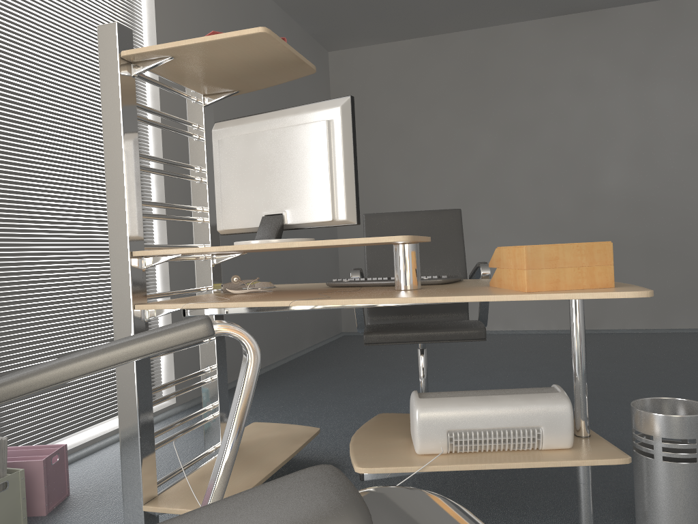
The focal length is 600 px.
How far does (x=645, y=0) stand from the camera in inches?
213

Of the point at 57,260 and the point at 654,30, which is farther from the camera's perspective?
the point at 654,30

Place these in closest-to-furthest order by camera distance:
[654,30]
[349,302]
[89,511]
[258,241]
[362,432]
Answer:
[349,302] → [258,241] → [362,432] → [89,511] → [654,30]

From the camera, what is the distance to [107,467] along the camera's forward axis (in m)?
2.55

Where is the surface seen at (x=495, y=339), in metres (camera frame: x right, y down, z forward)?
(1.35, 0.71, 5.57)

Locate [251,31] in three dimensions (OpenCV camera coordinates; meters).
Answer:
(-0.26, -0.63, 1.64)

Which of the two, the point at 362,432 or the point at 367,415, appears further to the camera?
the point at 367,415

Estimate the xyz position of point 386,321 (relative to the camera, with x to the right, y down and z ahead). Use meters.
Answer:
(0.18, 0.28, 2.90)

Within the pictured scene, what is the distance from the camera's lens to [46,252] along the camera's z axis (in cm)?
268

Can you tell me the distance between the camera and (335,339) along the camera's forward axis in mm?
6078

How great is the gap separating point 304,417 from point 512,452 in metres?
1.70

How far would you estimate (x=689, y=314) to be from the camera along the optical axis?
17.8 feet

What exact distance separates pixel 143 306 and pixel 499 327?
468 centimetres

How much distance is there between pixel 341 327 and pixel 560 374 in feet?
9.34

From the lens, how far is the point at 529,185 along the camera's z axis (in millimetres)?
5812

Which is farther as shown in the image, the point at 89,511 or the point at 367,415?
the point at 367,415

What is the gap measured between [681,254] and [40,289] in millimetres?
5171

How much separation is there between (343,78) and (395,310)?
4.07 m

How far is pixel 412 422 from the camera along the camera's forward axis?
68.1 inches

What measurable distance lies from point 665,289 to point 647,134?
56.0 inches

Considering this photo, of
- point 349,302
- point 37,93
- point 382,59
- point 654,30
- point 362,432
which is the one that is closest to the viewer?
point 349,302

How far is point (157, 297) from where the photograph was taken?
1.95m

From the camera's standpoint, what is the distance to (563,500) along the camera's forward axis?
200 centimetres
